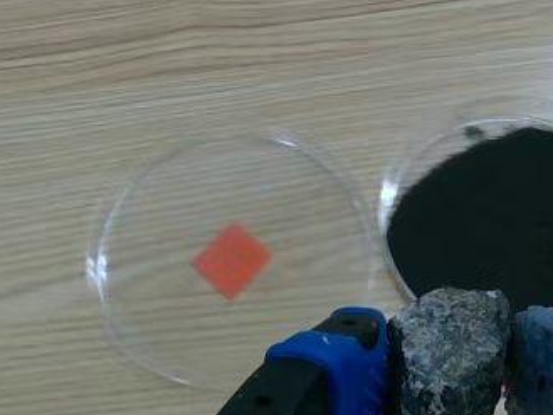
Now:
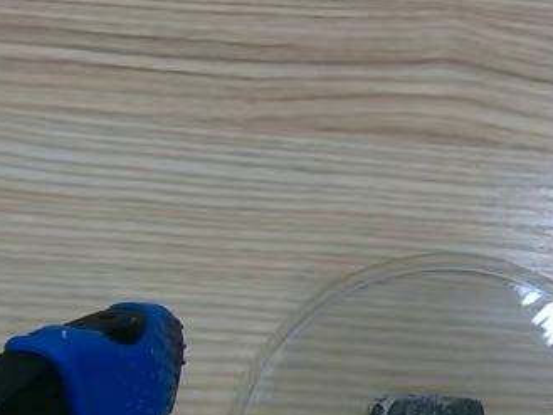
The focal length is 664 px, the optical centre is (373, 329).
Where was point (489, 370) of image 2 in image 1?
[249, 190]
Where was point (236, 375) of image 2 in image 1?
[91, 230]
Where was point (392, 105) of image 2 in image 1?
[162, 58]
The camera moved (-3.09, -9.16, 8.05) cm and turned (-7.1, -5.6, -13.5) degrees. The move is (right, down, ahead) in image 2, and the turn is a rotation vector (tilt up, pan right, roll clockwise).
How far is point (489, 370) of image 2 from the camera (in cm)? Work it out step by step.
Same point in image 1: (249, 190)
Lens distortion: small
Corrected for the turn = (249, 190) rotated by (7.1, 5.6, 13.5) degrees = (358, 86)
Parallax in y = 86 − 370 = -284 px
Pixels from centre = 86 − 329 = -243 px
Depth = (focal length × move down − pixels from centre × move ahead) ÷ parallax = (664 × (-9.16) − (-243) × 8.05) ÷ (-284) = (-6082.24 − (-1956.15)) ÷ (-284) = -4126.09 ÷ (-284) = 14.5 cm
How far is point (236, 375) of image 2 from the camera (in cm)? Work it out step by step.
Same point in image 1: (91, 230)
Lens distortion: small
Corrected for the turn = (91, 230) rotated by (7.1, 5.6, 13.5) degrees = (197, 93)
Parallax in y = 93 − 375 = -282 px
Pixels from centre = 93 − 329 = -236 px
Depth = (focal length × move down − pixels from centre × move ahead) ÷ parallax = (664 × (-9.16) − (-236) × 8.05) ÷ (-282) = (-6082.24 − (-1899.8)) ÷ (-282) = -4182.44 ÷ (-282) = 14.8 cm
